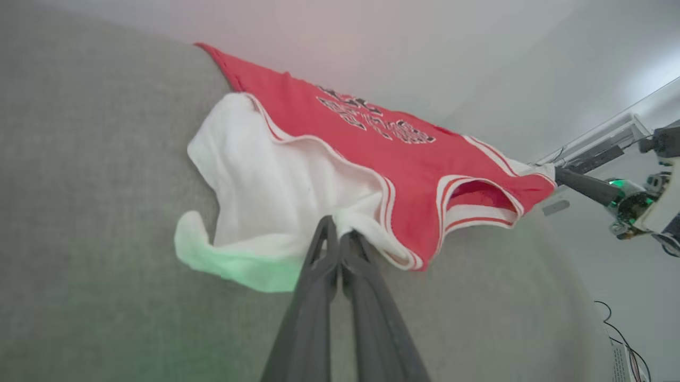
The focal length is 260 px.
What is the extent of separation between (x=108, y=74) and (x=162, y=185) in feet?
0.361

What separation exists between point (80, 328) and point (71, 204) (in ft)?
0.215

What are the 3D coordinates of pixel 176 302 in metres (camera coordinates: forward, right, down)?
(0.134, -0.084, 0.062)

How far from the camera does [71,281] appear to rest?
0.117 metres

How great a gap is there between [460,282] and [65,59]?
39.1cm

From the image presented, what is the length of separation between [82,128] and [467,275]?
1.146 feet

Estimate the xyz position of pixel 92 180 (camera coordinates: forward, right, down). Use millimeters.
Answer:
(147, -142, -2)

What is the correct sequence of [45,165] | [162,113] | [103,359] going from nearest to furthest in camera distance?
[103,359], [45,165], [162,113]

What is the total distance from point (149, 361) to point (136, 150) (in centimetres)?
12.7

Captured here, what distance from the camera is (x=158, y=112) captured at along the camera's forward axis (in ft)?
0.649

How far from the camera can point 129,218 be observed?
14.6cm

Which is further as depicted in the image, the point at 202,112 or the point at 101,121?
the point at 202,112

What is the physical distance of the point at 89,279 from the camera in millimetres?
121

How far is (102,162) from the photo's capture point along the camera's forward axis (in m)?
0.156

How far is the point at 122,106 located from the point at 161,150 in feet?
0.155

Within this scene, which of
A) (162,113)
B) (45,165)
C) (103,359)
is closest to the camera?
(103,359)

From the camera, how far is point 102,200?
0.471 feet

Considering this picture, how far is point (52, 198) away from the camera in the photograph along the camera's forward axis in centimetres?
13.1

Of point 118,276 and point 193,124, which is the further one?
point 193,124

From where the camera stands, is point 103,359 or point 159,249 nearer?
point 103,359

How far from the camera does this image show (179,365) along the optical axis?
12.1 centimetres

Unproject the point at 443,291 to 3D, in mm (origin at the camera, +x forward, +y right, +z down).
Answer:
(251, 102, 104)

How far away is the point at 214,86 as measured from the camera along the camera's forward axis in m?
0.245
